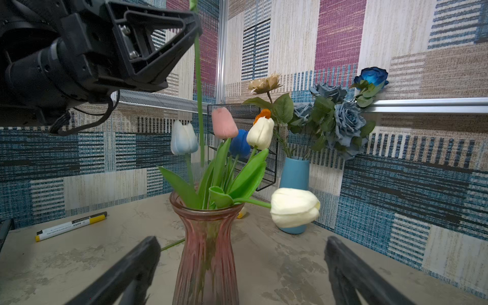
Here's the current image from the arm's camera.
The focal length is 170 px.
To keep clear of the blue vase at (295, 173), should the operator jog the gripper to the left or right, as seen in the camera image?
left
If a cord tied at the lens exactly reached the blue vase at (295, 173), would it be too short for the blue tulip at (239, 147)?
no
